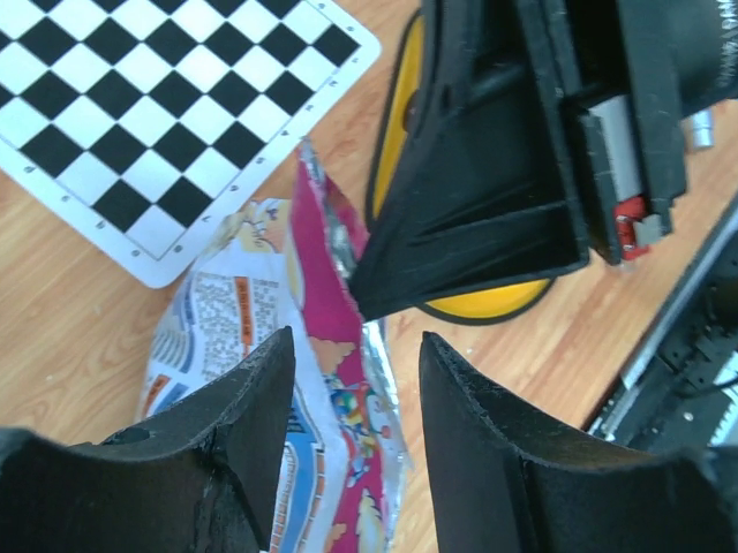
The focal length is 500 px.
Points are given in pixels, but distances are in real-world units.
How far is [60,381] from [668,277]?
1.995ft

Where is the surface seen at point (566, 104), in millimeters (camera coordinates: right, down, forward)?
(50, -44, 127)

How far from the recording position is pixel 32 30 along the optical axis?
434mm

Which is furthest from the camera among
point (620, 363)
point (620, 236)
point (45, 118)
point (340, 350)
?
point (620, 363)

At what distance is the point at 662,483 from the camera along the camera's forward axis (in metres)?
0.038

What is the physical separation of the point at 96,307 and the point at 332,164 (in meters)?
0.246

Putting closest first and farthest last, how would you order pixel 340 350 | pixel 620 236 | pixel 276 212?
1. pixel 620 236
2. pixel 340 350
3. pixel 276 212

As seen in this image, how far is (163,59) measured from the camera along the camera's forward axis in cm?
45.9

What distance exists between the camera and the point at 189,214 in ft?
1.447

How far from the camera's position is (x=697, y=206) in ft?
1.907

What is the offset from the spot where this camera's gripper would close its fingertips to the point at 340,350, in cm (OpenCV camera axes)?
(-0.7, 0.9, 4.0)

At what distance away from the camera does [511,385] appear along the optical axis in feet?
1.602

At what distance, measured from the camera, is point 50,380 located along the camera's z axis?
0.394 metres

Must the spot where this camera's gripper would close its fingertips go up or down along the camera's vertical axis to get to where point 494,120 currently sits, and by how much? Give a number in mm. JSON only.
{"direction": "up", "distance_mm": 63}

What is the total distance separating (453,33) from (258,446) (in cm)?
10.7

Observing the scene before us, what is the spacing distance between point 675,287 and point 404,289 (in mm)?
505

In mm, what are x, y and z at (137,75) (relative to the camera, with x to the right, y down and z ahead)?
(-212, -184, 450)

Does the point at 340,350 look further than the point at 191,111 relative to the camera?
No

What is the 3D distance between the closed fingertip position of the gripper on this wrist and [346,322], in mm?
32

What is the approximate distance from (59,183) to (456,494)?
0.448 meters

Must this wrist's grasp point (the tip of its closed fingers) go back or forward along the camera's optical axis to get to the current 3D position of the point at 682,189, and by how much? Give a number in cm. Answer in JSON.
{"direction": "back", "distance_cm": 1.8}

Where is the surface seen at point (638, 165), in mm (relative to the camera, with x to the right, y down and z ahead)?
(69, -29, 129)

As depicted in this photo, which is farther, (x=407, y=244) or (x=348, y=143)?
(x=348, y=143)

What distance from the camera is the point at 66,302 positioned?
1.333ft

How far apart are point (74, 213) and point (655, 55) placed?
43.9cm

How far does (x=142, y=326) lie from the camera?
41.7 cm
